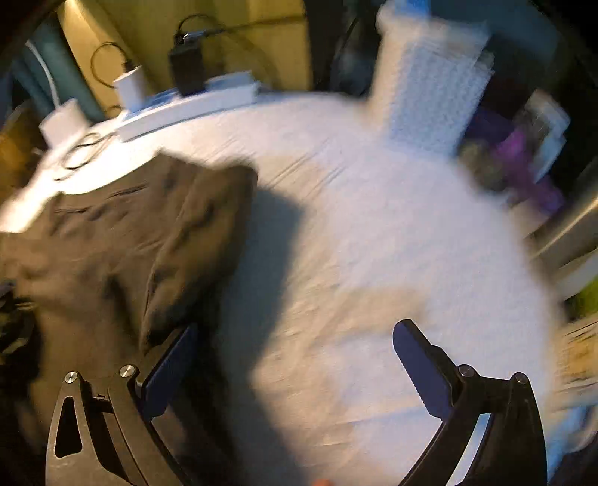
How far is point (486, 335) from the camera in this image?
0.391ft

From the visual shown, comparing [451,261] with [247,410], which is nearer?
[247,410]

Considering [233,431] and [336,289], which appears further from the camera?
[336,289]

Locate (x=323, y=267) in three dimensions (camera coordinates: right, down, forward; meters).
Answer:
(0.016, 0.007, 0.145)

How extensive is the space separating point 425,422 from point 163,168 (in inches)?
10.79

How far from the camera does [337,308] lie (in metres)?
0.132

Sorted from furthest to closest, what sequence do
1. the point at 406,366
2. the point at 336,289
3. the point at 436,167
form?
the point at 436,167 > the point at 336,289 > the point at 406,366

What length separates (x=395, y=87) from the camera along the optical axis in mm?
145

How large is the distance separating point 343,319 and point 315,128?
0.195 meters

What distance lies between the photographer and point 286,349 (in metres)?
0.120

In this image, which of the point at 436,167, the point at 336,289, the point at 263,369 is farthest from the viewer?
the point at 436,167

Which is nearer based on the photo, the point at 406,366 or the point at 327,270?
the point at 406,366

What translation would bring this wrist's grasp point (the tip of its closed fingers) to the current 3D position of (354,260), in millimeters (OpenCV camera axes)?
(36, -34, 18)

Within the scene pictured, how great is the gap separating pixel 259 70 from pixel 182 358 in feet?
0.976

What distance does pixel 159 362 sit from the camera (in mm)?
73

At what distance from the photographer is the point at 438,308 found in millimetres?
131

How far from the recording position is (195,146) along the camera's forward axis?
20.4cm

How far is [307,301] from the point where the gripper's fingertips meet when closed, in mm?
12

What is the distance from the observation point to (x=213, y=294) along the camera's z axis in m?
0.130

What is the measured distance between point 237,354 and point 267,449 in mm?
59

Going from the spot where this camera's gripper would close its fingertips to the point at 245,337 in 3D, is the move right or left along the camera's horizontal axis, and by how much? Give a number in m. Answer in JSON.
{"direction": "left", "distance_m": 0.031}

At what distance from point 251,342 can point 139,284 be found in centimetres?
8.6

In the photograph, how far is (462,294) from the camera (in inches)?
5.32

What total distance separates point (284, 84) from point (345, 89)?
0.077 meters

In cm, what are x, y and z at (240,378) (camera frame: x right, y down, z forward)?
(-3.2, 6.7, 11.1)

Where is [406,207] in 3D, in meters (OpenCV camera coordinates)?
(0.089, -0.039, 0.170)

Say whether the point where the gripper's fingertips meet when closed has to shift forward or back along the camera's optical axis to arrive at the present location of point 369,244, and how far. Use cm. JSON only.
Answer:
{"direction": "forward", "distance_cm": 2.4}
